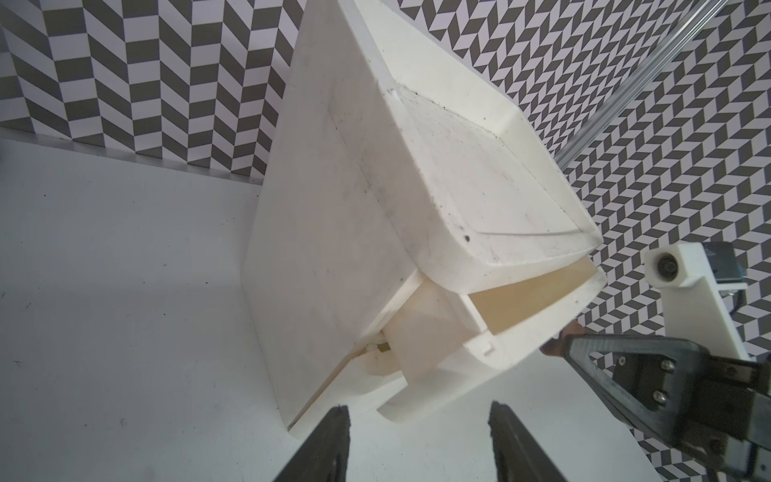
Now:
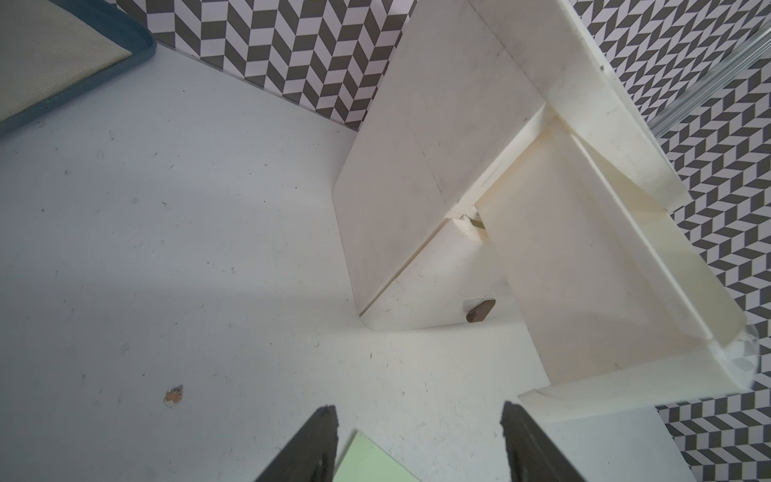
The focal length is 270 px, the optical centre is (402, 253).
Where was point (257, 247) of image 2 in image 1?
[151, 381]
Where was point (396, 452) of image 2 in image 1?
out of view
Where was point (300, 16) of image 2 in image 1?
[193, 85]
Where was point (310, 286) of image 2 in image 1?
[225, 410]
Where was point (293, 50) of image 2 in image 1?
[192, 119]
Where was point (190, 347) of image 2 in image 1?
out of view
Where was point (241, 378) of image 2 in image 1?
out of view
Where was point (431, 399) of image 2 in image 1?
out of view
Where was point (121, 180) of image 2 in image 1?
out of view
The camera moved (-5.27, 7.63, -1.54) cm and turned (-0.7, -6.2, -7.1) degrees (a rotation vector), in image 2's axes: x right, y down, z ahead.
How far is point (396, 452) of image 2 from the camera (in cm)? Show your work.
Match in image 1: out of view, so can't triangulate
Depth ≈ 23.5 cm
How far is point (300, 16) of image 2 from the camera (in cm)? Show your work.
Match in image 1: (193, 85)
Lens distortion: small, but non-square pixels can throw off triangulation
Depth ≈ 35.9 cm
